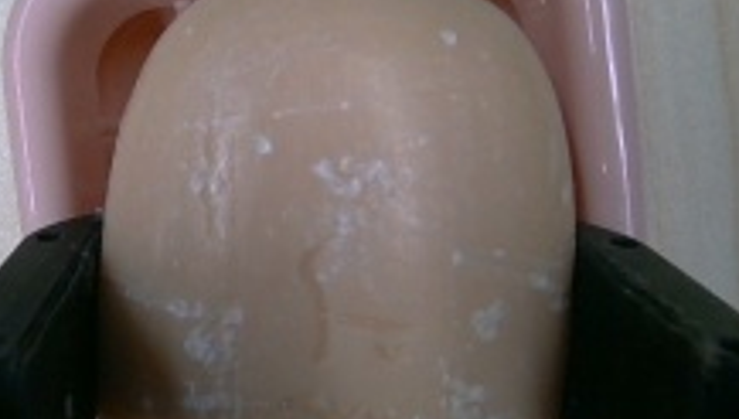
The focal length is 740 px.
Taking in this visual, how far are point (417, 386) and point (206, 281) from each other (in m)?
0.022

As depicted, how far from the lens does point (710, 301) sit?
7.8 centimetres

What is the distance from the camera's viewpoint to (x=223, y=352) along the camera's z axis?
0.232 feet

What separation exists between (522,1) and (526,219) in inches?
1.71

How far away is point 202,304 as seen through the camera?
0.071 metres

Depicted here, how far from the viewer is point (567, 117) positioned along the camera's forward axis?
0.108 m

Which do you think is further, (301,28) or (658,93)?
(658,93)

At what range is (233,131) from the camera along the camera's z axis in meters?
0.070

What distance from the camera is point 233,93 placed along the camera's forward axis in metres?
0.071

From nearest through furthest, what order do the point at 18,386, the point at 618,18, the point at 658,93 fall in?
the point at 18,386, the point at 618,18, the point at 658,93

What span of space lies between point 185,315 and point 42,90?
45mm

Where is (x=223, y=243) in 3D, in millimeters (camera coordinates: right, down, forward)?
(-14, 3, 70)

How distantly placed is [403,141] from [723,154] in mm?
95

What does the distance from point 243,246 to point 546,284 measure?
3.1 cm

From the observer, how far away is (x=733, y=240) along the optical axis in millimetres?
146

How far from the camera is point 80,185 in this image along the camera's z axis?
0.326 feet

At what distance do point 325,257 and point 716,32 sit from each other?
0.337 feet

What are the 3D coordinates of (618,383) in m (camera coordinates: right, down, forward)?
(0.025, 0.018, 0.079)

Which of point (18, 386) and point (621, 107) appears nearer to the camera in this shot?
point (18, 386)

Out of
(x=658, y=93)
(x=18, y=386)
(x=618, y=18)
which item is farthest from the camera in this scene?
(x=658, y=93)

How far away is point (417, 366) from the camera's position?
7.1 cm

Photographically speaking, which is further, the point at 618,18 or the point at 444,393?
the point at 618,18

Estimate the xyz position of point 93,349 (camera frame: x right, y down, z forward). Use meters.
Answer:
(-0.030, 0.015, 0.078)
